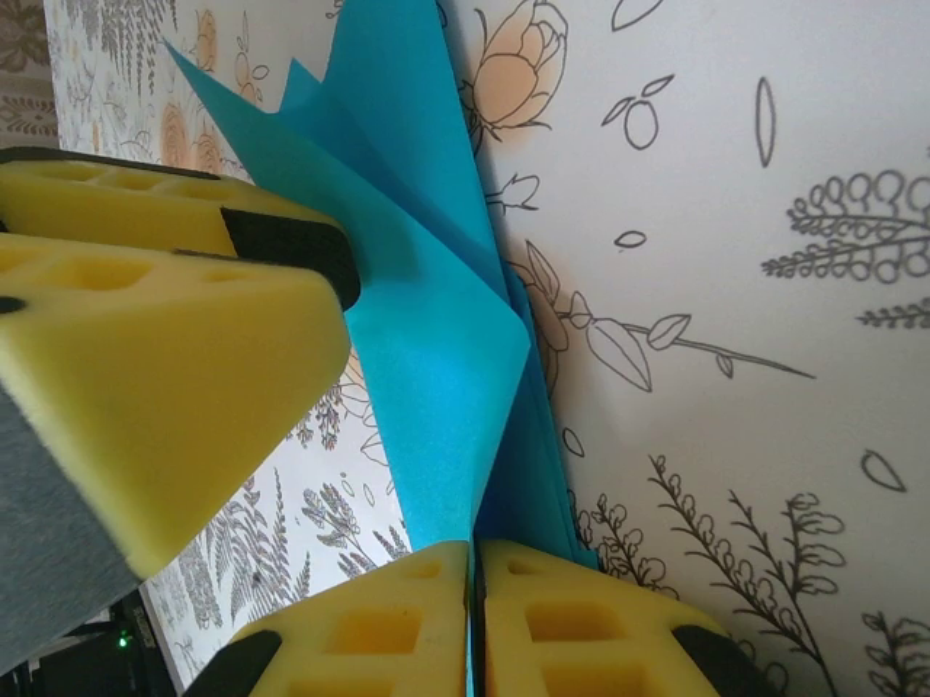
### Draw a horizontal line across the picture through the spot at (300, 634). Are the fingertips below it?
no

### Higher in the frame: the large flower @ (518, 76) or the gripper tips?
the large flower @ (518, 76)

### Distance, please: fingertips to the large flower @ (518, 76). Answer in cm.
7.6

